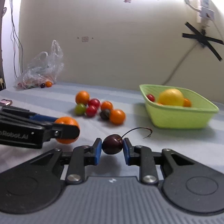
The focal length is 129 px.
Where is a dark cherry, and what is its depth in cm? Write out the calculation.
Pixel: (112, 144)
Endpoints: (112, 134), (112, 154)
Size in the image = 154 − 134 = 20 px
Real size ≈ 2.1 cm
Distance = focal length × real size / size in the image = 129 × 2.1 / 20 = 13.5 cm
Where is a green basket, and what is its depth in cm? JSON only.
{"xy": [180, 117], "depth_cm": 20.9}
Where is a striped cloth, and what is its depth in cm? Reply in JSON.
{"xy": [183, 146], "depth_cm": 18.7}
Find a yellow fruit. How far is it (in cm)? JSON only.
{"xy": [171, 97], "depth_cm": 25.3}
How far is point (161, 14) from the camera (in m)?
0.362
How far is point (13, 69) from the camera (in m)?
0.669
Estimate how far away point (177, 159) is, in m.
0.080
